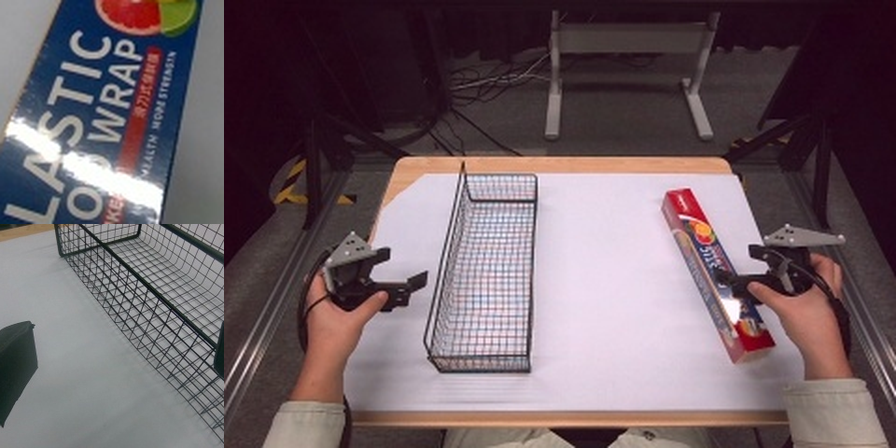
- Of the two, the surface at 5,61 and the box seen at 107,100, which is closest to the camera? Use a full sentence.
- The surface at 5,61 and the box seen at 107,100 differ in depth, and the closer of them is the box seen at 107,100.
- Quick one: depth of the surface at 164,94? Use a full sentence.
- The z-distance from the camera to the surface at 164,94 is 152 mm.
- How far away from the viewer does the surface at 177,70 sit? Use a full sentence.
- The camera is separated from the surface at 177,70 by 157 mm.
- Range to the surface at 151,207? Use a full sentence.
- The range from the camera to the surface at 151,207 is 133 mm.
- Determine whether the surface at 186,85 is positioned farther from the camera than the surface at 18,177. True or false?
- true
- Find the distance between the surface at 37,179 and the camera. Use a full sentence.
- Measured from the camera, the surface at 37,179 is 133 mm away.
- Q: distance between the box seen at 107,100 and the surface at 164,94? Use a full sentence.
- The segment joining the box seen at 107,100 and the surface at 164,94 has a length of 18 mm.
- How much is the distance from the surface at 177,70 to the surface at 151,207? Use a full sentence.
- The estimated distance from the surface at 151,207 to the surface at 177,70 is 47 mm.
